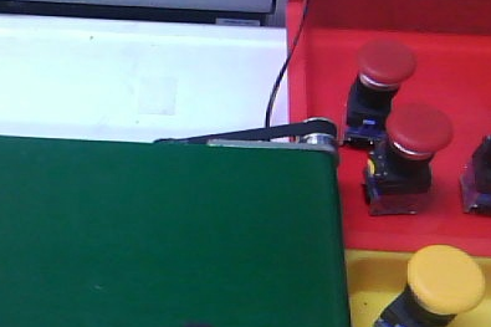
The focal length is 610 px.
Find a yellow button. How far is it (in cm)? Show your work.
Location: (445, 279)
Edge pixels: (408, 279), (484, 279)
Apparent size = 484 - 408 = 76 px
Actual size ≈ 3.7 cm
Depth = focal length · actual size / apparent size = 610 · 3.7 / 76 = 29.7 cm
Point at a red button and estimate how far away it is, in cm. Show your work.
Location: (387, 61)
Edge pixels: (358, 62), (415, 62)
Apparent size = 415 - 358 = 57 px
Actual size ≈ 3.6 cm
Depth = focal length · actual size / apparent size = 610 · 3.6 / 57 = 38.5 cm
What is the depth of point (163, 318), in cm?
30.9
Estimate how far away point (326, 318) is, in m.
0.31
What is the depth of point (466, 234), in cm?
40.8
